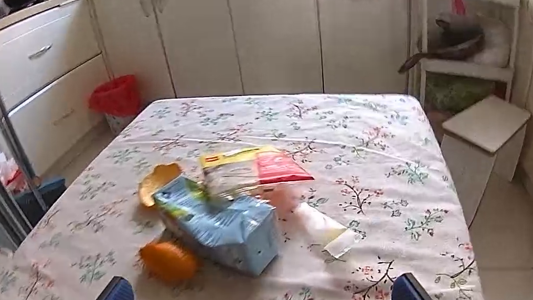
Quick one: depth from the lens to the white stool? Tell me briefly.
About 659 millimeters.

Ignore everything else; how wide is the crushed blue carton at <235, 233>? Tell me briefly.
Something like 55 millimeters.

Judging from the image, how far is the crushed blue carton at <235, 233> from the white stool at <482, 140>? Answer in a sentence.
I'd say 718 millimeters.

